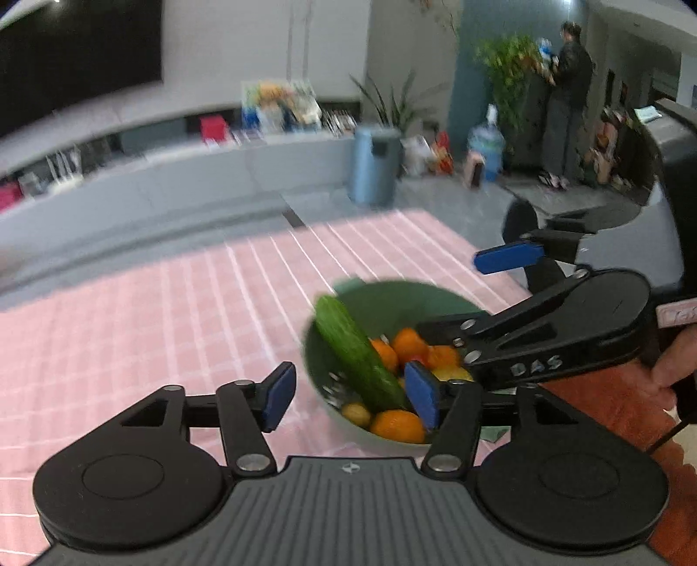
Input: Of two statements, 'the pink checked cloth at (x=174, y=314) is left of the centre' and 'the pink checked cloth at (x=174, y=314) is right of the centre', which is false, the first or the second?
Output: the second
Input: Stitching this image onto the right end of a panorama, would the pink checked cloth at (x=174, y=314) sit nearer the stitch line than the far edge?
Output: yes
